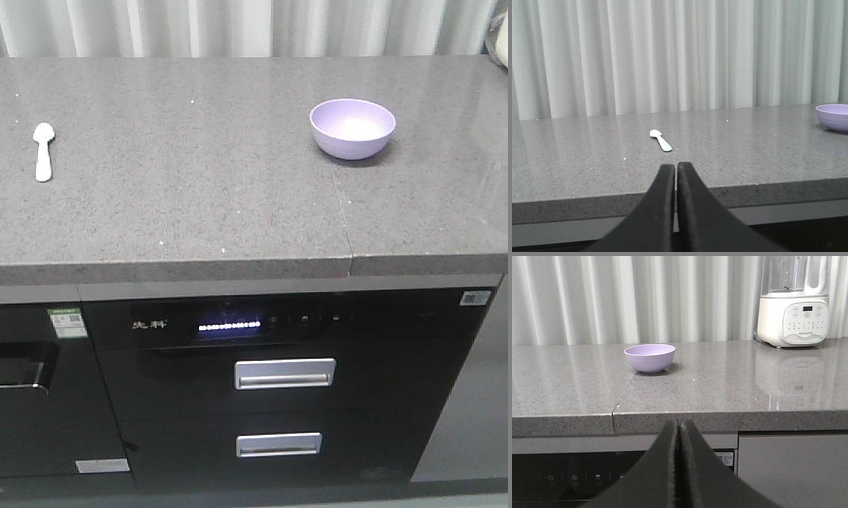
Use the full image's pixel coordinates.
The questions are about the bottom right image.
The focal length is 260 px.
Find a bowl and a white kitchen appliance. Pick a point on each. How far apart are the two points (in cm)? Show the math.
Bowl: at (649, 358), depth ≈ 61.9 cm
White kitchen appliance: at (794, 308), depth ≈ 80.5 cm
Gap in the image plane ≈ 45.2 cm
Depth gap = 80.5 - 61.9 = 18.6 cm
Total distance = sqrt(gap in the image plane^2 + depth gap^2) = sqrt(45.2^2 + 18.6^2) = 48.9 cm
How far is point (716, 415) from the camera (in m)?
0.46
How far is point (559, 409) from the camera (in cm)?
48.6
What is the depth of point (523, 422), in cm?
46.5
